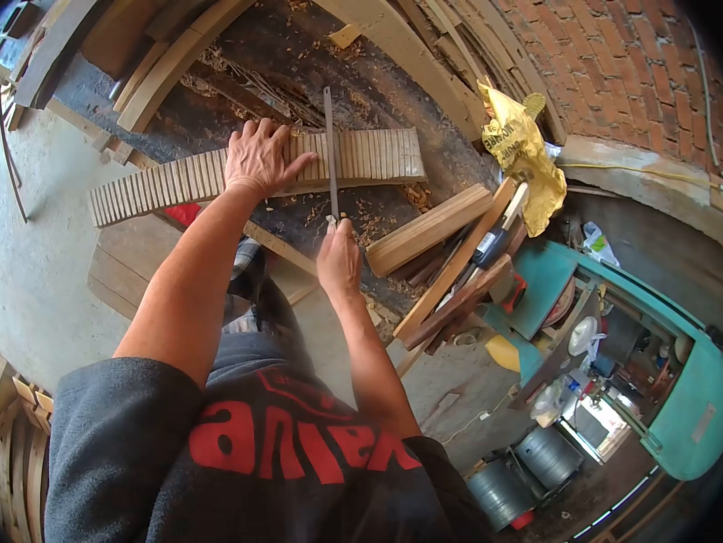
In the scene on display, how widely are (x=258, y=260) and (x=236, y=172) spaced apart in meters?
0.314

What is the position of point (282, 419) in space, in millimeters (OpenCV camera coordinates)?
(-58, 112, 183)

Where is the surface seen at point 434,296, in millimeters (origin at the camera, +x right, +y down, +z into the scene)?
(170, 57, 635)

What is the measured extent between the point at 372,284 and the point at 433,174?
0.846 ft

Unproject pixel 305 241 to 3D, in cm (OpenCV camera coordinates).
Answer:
(-10.0, -5.5, 49.1)

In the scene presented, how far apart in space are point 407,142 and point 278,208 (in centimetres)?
25.1

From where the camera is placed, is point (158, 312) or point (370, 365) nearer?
point (158, 312)

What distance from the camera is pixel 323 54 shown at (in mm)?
365

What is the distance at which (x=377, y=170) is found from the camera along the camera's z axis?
0.445m

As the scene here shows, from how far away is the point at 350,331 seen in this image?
1.352ft

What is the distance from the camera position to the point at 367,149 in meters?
0.422

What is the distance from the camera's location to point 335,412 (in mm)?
251

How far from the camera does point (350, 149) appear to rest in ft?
1.363

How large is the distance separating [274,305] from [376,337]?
459mm

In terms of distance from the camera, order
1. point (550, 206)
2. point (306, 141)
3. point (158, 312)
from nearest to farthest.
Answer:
point (158, 312) < point (306, 141) < point (550, 206)

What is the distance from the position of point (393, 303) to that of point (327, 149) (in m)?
0.356

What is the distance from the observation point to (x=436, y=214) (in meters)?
0.528

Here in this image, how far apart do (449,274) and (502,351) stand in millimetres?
2022

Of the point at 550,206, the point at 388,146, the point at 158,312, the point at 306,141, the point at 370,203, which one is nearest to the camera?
the point at 158,312

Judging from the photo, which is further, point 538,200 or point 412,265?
point 538,200

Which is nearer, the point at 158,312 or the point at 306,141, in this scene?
the point at 158,312

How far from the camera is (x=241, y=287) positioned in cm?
55.3

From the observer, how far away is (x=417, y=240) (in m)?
0.507
